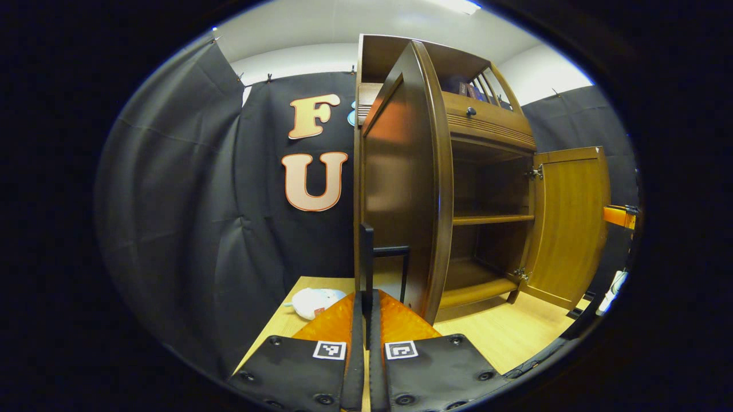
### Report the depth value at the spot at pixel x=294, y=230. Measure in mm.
Roughly 879 mm.

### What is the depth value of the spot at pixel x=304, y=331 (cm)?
The spot at pixel x=304, y=331 sits about 7.2 cm away.

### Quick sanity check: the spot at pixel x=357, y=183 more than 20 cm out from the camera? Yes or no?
yes

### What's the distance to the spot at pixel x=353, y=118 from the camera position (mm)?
The camera is 830 mm from the spot at pixel x=353, y=118.

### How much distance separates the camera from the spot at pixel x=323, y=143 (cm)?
82.1 cm, roughly.

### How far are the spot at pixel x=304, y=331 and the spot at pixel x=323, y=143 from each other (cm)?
About 88.1 cm, straight-line.

